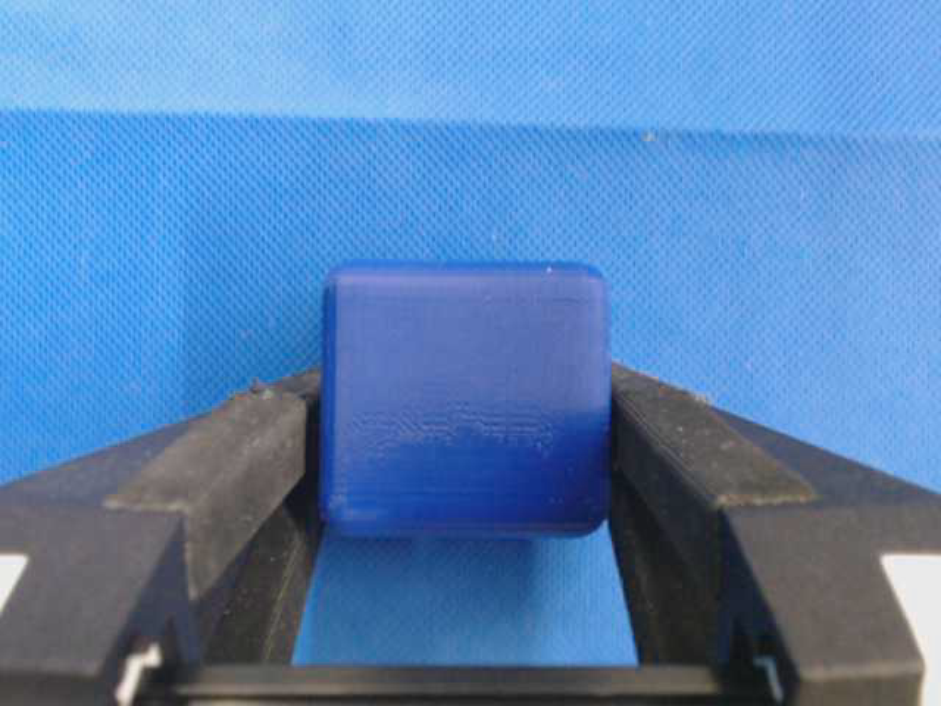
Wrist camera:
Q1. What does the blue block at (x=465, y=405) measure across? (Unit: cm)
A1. 4.1 centimeters

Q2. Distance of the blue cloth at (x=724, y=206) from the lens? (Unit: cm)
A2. 17.8 centimeters

